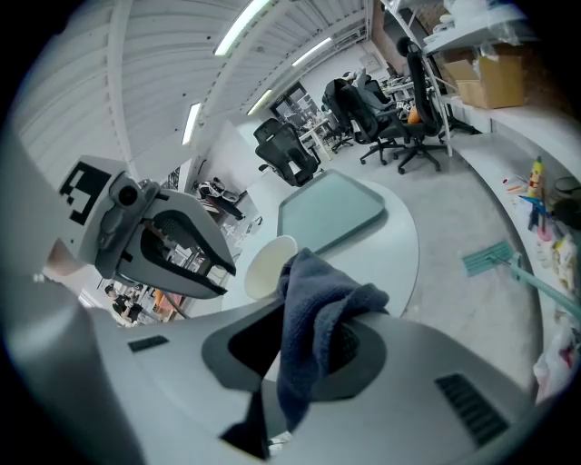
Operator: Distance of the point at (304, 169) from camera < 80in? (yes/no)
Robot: yes
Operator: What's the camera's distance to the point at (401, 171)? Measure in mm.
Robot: 1084mm
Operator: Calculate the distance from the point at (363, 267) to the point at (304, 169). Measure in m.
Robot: 1.555m
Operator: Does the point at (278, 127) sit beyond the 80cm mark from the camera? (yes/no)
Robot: yes
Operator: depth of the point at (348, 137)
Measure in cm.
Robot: 269.9cm
